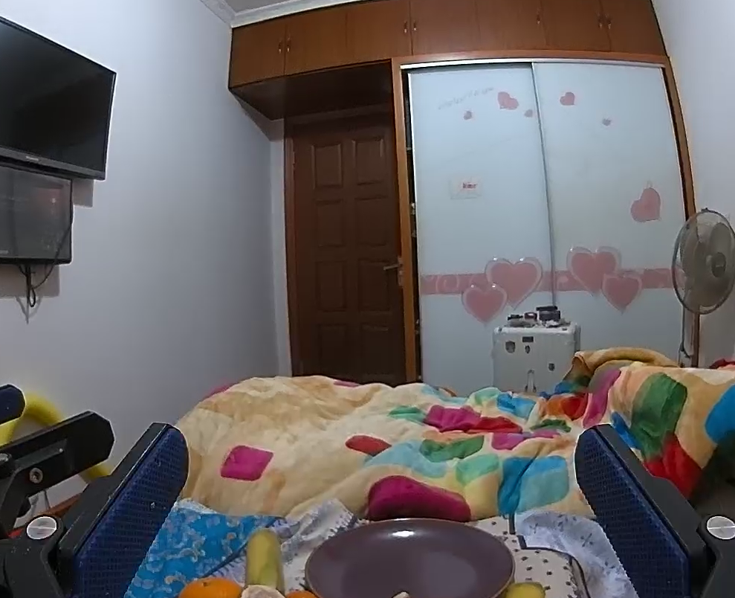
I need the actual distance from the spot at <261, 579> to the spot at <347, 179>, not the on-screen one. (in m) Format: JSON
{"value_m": 2.82}

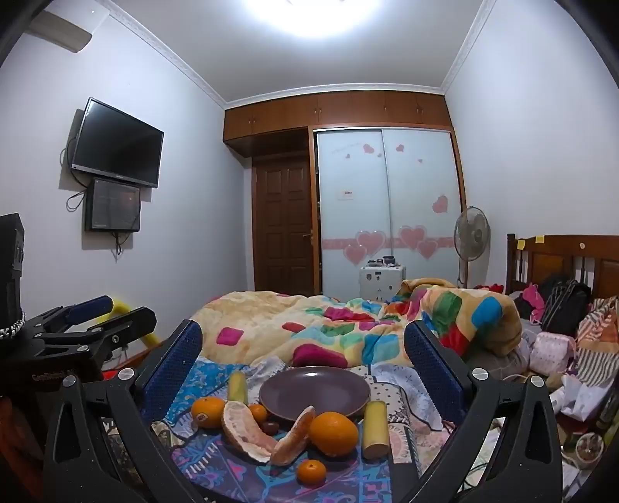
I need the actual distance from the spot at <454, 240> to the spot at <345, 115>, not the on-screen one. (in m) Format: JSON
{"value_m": 1.60}

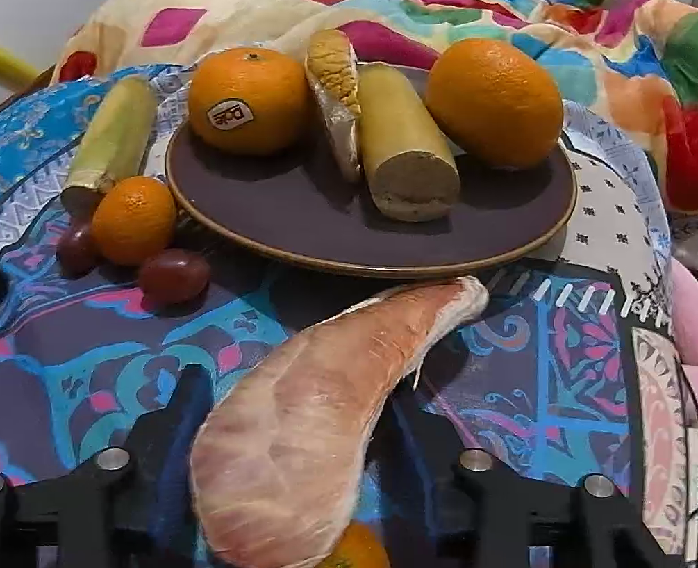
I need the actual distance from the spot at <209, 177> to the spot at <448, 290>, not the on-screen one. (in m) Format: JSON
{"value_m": 0.12}

